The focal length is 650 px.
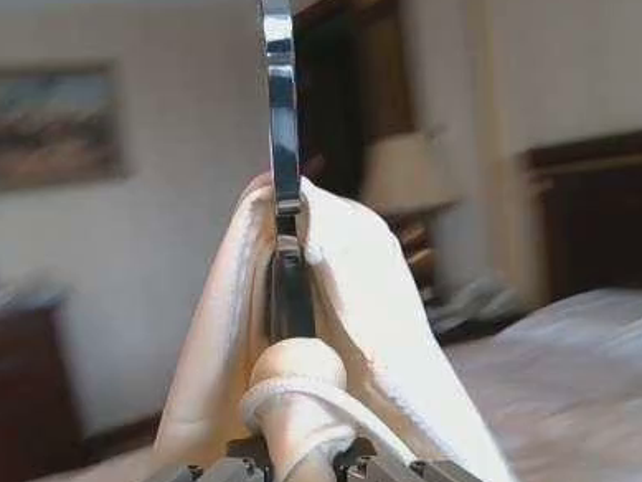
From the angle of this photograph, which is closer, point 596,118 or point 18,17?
point 596,118

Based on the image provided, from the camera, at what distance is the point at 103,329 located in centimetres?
334.3

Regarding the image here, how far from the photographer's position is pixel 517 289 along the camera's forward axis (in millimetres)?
2596

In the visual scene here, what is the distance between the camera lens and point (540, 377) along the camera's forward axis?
156.5 centimetres

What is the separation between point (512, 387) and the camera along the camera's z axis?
1.525 m

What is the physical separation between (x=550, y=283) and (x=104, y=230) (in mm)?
2175

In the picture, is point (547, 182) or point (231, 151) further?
point (231, 151)

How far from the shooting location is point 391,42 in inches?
124.55

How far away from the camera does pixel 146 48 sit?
350.6 cm

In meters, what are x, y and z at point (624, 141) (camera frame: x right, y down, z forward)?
(0.981, -0.318, 2.248)

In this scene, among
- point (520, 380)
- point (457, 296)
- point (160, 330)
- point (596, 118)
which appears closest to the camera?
point (520, 380)

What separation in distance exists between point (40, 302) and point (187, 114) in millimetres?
1398

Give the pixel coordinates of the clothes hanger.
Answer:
[279,81]

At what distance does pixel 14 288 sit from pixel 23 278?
0.091 meters

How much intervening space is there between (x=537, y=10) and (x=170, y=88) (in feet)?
6.300

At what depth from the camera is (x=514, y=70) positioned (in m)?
2.637

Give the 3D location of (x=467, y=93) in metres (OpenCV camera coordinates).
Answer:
(0.604, -0.609, 2.849)

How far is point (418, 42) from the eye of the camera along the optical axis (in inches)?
119.11
